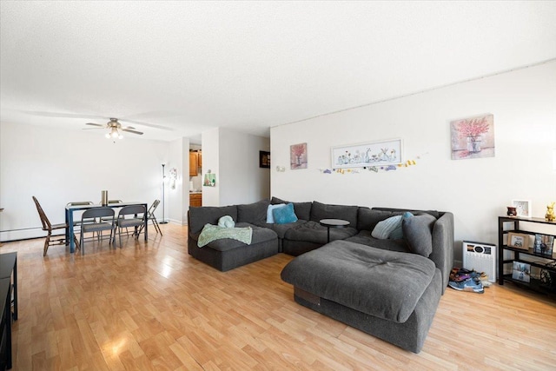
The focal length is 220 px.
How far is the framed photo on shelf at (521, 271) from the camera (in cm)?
246.9
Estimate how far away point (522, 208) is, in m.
2.527
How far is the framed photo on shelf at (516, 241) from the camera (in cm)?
250.8
